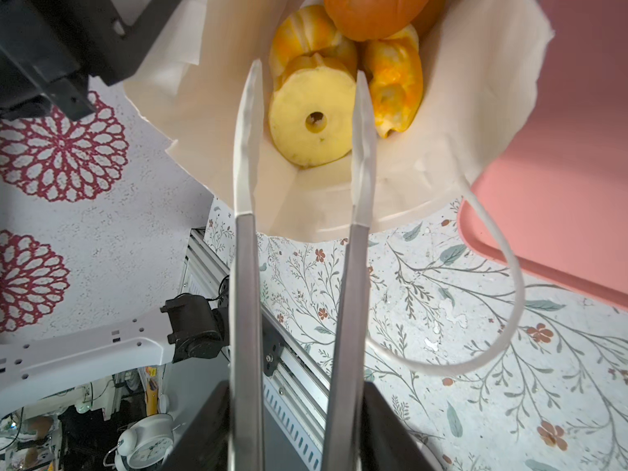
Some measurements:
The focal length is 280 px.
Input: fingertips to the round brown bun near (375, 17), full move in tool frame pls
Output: Move 5.5 cm right, 13.0 cm up and 16.5 cm forward.
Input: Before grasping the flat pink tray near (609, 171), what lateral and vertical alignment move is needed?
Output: I'd say 23.1 cm right and 3.9 cm up.
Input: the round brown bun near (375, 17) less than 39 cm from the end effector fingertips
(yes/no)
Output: yes
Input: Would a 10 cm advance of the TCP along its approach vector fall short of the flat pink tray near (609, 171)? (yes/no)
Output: yes
